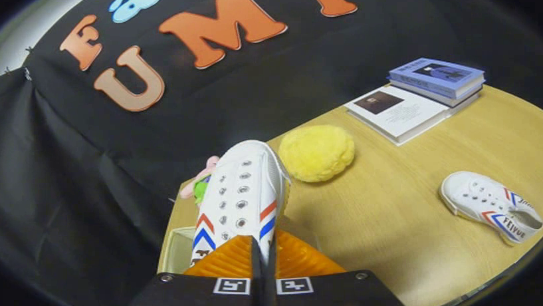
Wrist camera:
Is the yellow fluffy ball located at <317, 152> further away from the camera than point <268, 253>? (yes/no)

yes

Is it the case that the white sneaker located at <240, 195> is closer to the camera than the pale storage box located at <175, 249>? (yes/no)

yes

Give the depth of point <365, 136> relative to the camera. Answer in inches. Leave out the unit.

20.4

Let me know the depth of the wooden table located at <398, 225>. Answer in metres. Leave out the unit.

0.282

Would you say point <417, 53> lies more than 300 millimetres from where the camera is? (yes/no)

yes

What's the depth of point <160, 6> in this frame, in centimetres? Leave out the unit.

53.1

